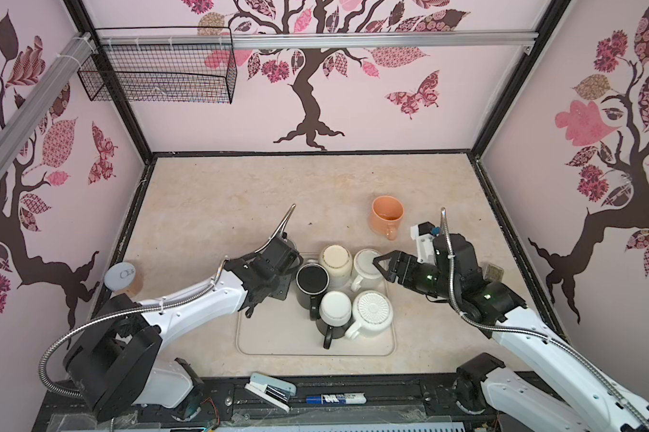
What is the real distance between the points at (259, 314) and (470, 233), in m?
0.661
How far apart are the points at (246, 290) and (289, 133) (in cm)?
73.8
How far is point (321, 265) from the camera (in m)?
0.858
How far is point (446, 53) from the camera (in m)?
1.020
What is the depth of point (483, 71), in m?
1.075
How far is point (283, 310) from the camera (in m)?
0.874
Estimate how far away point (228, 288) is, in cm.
56.8
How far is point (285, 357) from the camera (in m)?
0.808
